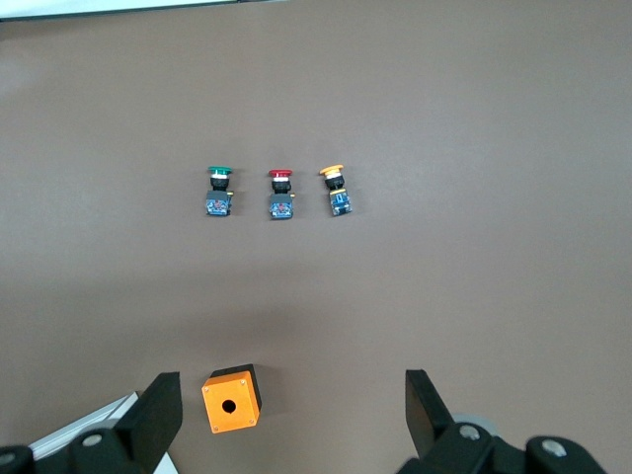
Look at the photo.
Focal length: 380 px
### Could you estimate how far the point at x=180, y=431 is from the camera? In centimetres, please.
about 66.6 centimetres

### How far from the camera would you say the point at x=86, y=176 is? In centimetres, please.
about 64.1 centimetres

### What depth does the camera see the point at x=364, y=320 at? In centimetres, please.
about 65.2 centimetres

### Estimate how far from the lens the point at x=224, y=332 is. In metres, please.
about 0.655 metres

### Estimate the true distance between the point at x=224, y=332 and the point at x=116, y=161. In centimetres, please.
about 34.2 centimetres

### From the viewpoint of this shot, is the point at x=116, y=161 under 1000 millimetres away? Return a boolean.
true

